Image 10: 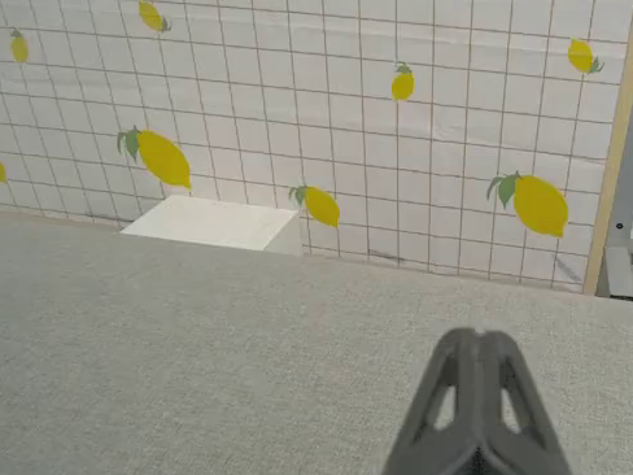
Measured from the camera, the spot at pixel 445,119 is 86.8 cm away.
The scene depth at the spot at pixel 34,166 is 117.6 cm.
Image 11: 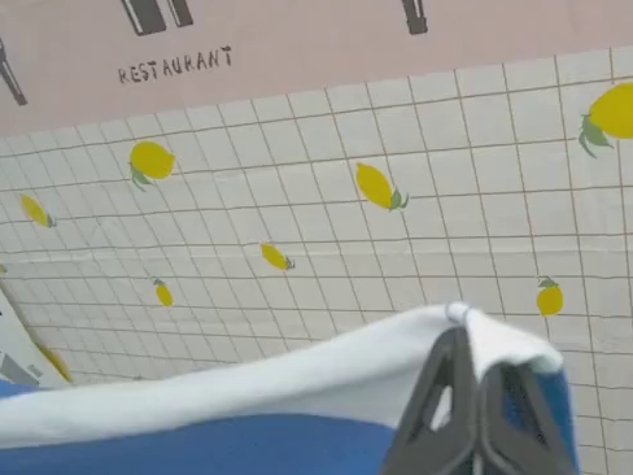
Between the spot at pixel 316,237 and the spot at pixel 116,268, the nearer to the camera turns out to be the spot at pixel 316,237.
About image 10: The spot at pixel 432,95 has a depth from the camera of 86.0 cm.
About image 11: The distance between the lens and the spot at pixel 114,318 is 110.3 cm.
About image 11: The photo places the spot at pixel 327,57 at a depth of 67.7 cm.
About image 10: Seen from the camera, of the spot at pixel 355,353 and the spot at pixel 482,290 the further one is the spot at pixel 482,290.
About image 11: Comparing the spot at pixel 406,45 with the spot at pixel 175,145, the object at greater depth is the spot at pixel 175,145.
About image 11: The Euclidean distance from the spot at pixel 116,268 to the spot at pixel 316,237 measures 37.3 cm.
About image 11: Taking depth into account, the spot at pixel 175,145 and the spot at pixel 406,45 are 34.0 cm apart.
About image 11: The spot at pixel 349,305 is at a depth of 82.7 cm.
